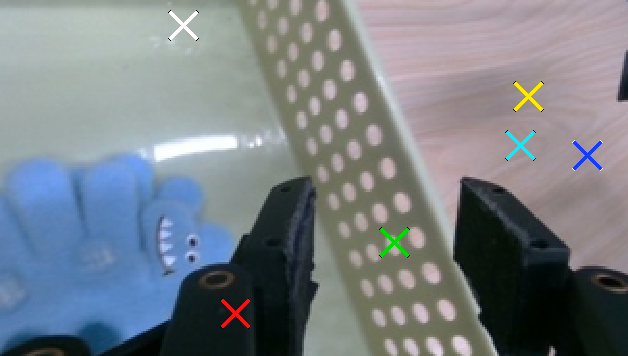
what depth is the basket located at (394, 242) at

approximately 173 mm

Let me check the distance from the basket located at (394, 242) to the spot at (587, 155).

approximately 280 mm

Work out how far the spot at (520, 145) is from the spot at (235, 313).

approximately 313 mm

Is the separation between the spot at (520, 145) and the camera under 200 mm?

no

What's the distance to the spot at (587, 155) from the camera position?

approximately 350 mm

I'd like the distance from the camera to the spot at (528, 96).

approximately 341 mm

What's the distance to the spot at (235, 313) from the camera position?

approximately 61 mm

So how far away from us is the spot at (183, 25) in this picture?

approximately 231 mm

